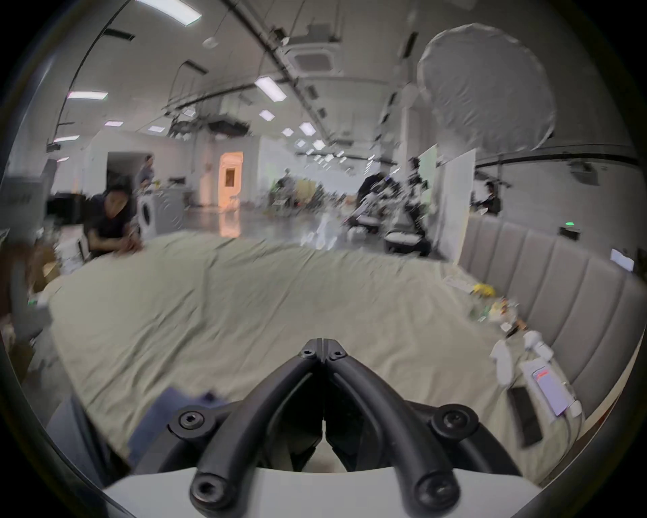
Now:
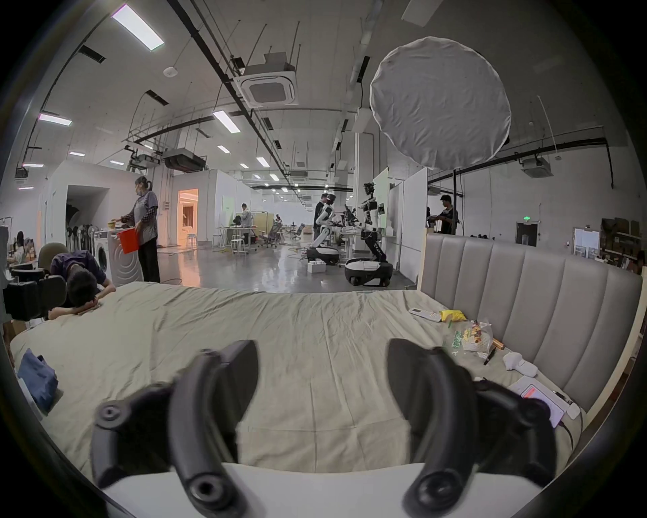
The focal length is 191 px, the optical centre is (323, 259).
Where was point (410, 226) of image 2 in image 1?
[454, 207]
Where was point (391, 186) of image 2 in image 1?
[438, 164]
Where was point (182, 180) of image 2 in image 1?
[225, 145]
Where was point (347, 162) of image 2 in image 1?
[394, 135]
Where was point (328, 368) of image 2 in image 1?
[369, 308]
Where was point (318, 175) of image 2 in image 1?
[364, 145]
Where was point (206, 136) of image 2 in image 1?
[248, 103]
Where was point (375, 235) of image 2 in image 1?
[418, 210]
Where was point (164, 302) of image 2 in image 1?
[214, 247]
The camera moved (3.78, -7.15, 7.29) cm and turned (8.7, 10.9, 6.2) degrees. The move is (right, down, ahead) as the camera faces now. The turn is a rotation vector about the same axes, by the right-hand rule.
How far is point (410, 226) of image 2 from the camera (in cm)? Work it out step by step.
In image 1: (454, 207)
Lens distortion: too large to triangulate
Estimated depth ≈ 294.0 cm
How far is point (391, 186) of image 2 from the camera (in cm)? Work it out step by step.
In image 1: (438, 164)
Lens distortion: too large to triangulate
Estimated depth ≈ 400.5 cm
